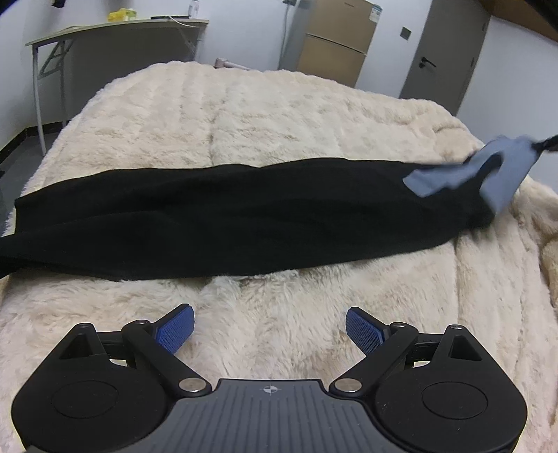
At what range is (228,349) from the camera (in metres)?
0.148

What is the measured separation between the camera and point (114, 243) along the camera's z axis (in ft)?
0.545

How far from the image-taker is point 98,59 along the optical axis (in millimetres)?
979

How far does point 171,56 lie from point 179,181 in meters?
1.415

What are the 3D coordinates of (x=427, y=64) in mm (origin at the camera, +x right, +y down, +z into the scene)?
(1253, -1474, 1417)

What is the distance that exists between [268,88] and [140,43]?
119.4 cm

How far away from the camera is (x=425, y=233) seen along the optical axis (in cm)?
26.4

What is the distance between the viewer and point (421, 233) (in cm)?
26.2

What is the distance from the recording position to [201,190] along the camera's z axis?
22.9cm

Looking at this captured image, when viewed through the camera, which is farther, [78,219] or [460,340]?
[78,219]

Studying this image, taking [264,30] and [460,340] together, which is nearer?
[460,340]

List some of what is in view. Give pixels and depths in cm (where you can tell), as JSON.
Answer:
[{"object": "fluffy cream blanket", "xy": [279, 115], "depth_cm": 41.9}, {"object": "grey desk", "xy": [97, 26]}, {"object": "brown cabinet", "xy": [334, 41], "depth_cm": 99.4}, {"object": "long black garment", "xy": [243, 216], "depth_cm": 22.4}, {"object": "grey door", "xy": [443, 52]}]

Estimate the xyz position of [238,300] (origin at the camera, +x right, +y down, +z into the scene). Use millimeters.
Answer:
(-22, 35, 176)

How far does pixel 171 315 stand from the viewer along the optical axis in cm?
11.0

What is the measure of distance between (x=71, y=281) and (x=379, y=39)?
209.0cm

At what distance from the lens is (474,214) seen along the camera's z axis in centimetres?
28.3

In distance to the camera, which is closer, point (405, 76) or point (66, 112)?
point (66, 112)

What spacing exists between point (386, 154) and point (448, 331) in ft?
1.388
